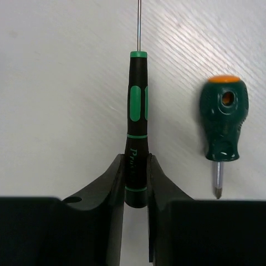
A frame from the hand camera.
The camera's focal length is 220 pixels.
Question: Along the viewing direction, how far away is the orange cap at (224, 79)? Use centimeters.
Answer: 13.7 centimeters, roughly.

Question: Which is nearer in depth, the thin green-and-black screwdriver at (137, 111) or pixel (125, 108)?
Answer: Closer: the thin green-and-black screwdriver at (137, 111)

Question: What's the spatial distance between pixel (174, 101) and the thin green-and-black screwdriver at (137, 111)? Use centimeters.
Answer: Estimated: 5.5 centimeters.

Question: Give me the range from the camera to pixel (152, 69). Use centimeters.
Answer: Pixel (152, 69) sits about 17.3 centimeters away.

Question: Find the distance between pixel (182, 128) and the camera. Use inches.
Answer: The camera is 6.9 inches from pixel (182, 128).

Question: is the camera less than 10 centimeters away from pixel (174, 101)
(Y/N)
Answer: N.

